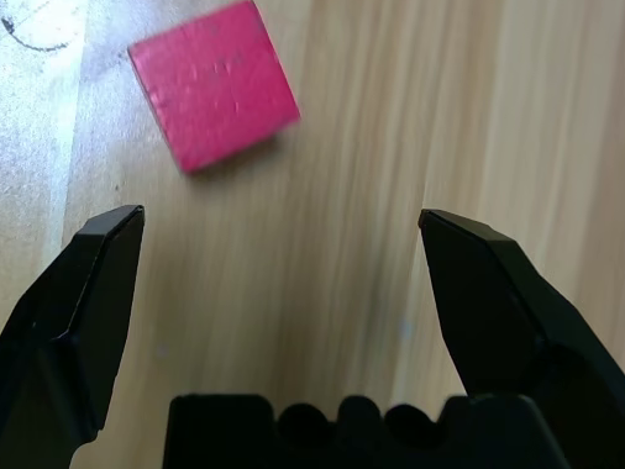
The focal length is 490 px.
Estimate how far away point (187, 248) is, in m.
0.179
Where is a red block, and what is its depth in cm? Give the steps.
Pixel: (211, 74)
Edge pixels: (189, 22), (242, 148)
Span in pixels = sqrt((242 - 189)^2 + (148 - 22)^2) = 137 px
Actual span ≈ 3.9 cm
Depth = focal length * actual span / span in pixels = 490 * 3.9 / 137 = 13.9 cm
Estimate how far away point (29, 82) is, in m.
0.168
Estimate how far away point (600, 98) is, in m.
0.202
